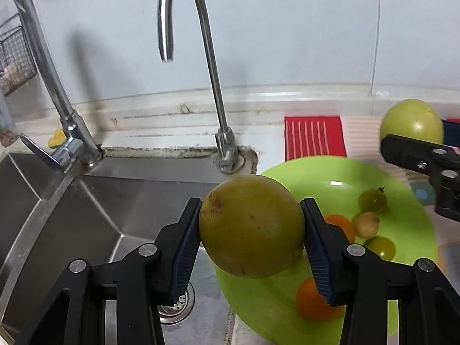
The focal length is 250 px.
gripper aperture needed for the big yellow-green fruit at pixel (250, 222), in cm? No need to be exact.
4 centimeters

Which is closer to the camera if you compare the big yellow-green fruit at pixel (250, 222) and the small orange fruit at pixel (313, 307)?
the big yellow-green fruit

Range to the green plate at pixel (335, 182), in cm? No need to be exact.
27 centimeters

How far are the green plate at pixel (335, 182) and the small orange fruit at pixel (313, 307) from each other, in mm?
152 millimeters

